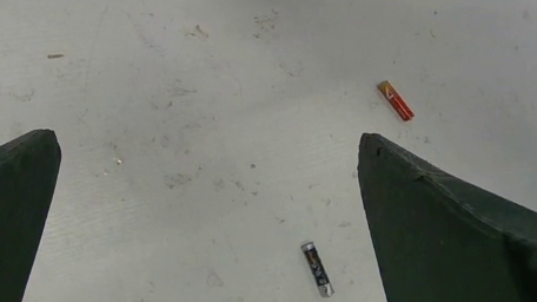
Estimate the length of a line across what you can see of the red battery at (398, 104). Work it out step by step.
Physical size ≈ 4.3 cm
Endpoints: (382, 83), (410, 119)
Size in pixels = sqrt((410 - 382)^2 + (119 - 83)^2) = 46 px
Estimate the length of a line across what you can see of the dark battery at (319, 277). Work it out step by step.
Physical size ≈ 4.3 cm
Endpoints: (306, 243), (328, 297)
Size in pixels = sqrt((328 - 306)^2 + (297 - 243)^2) = 58 px
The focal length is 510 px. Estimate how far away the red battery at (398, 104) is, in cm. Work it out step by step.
Distance = focal length * physical size / size in pixels = 510 * 4.3 / 46 = 47.7 cm
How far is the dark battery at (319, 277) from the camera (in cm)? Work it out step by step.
Distance = focal length * physical size / size in pixels = 510 * 4.3 / 58 = 37.8 cm
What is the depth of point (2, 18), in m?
0.413
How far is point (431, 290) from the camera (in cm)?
9.6
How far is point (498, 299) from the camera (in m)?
0.072
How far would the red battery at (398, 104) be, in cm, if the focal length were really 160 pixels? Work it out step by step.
Distance = focal length * physical size / size in pixels = 160 * 4.3 / 46 = 15.0 cm
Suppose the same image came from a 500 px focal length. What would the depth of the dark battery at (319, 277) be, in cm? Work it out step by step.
Distance = focal length * physical size / size in pixels = 500 * 4.3 / 58 = 37.1 cm
